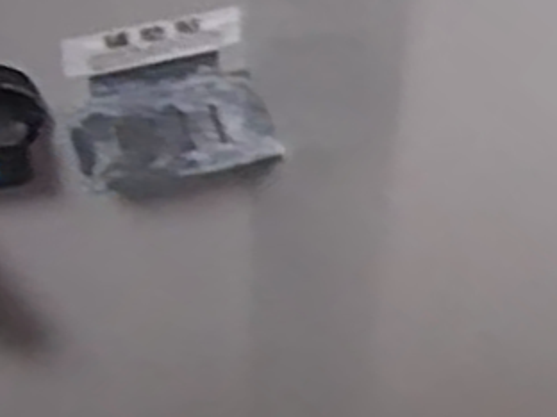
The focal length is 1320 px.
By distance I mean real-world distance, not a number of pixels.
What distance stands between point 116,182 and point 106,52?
0.07 metres

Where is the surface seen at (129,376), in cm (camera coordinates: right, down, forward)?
(-10.8, 12.3, 97.0)

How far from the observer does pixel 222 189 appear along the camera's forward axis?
84.7 centimetres

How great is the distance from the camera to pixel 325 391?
40.46 inches

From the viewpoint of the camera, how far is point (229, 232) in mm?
881

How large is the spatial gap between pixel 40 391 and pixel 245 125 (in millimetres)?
299

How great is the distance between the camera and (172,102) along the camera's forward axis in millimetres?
785

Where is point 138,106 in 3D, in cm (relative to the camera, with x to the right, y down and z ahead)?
(-8.2, -6.1, 77.9)

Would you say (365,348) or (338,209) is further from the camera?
(365,348)

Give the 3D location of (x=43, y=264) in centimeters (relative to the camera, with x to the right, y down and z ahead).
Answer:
(-15.1, 3.6, 85.9)

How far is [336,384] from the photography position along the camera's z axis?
102.7 centimetres

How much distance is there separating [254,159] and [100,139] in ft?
0.29

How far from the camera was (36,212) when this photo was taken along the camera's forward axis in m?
0.82

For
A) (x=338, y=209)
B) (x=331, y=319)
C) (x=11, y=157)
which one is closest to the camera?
(x=11, y=157)

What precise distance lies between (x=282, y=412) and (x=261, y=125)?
0.34m

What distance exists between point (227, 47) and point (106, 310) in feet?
0.75

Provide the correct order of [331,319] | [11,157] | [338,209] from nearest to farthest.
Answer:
[11,157] < [338,209] < [331,319]

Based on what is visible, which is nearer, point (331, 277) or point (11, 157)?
point (11, 157)

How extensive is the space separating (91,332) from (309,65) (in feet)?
0.87

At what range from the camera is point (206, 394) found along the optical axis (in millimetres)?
1002

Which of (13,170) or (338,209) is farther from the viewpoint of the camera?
(338,209)

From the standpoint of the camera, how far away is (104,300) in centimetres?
90.6

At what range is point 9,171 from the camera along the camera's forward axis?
73.0 centimetres
